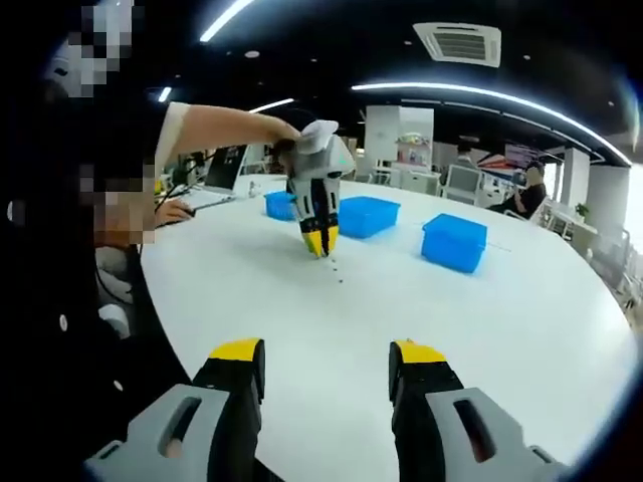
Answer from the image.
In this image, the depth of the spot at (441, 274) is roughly 30.2 centimeters.
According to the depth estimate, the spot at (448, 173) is 220.3 centimeters from the camera.
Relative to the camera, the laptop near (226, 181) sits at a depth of 77.5 centimeters.
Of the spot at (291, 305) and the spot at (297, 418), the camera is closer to the spot at (297, 418).
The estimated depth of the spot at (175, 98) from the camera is 285.1 centimeters.
